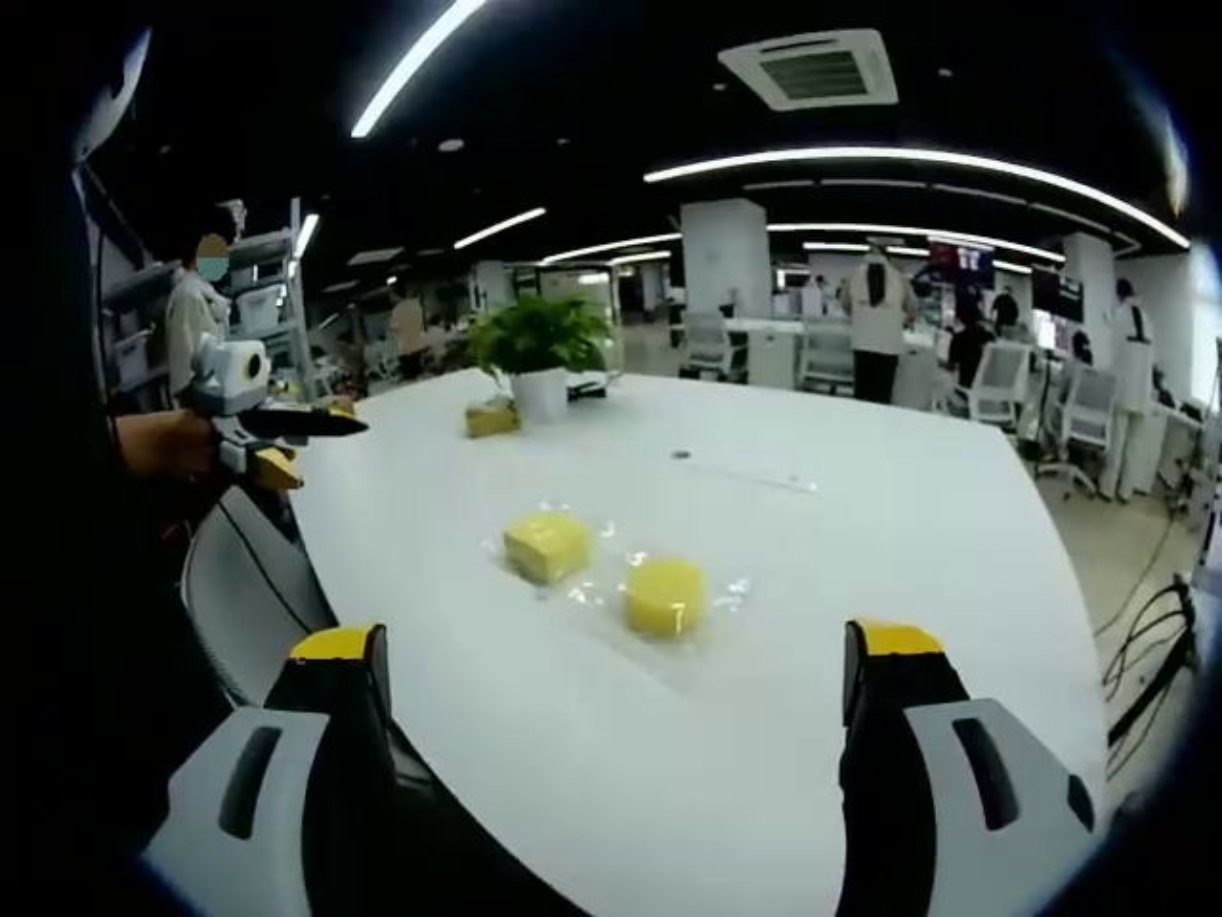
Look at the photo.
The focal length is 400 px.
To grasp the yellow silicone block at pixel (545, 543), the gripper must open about 97mm.
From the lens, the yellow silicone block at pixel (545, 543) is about 424mm away.
